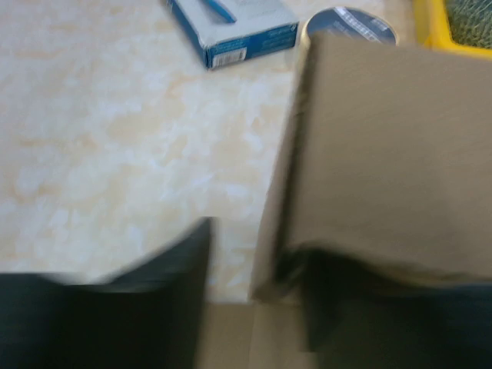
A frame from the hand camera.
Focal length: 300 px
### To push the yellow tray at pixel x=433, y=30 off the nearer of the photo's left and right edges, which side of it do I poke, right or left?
Left.

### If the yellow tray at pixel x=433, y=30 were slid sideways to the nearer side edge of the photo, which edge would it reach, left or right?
Right.

